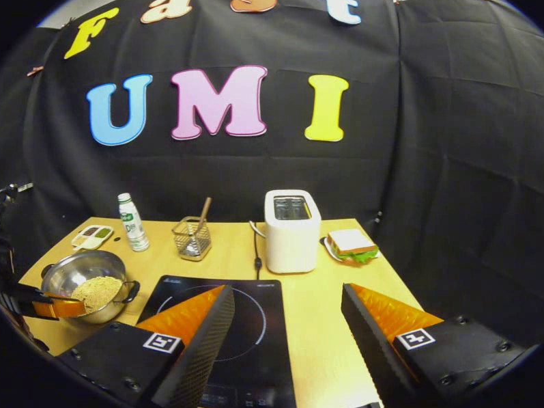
Planning a pinch grasp on the white toaster at <286, 223>: how wide is it?
(A) 29.8 centimeters
(B) 46.7 centimeters
(C) 12.2 centimeters
(D) 19.0 centimeters
C
Determine the distance from the white toaster at <286, 223> to the sandwich at <353, 249>.
(A) 29.8 centimeters
(B) 10.7 centimeters
(C) 15.1 centimeters
(D) 21.2 centimeters
D
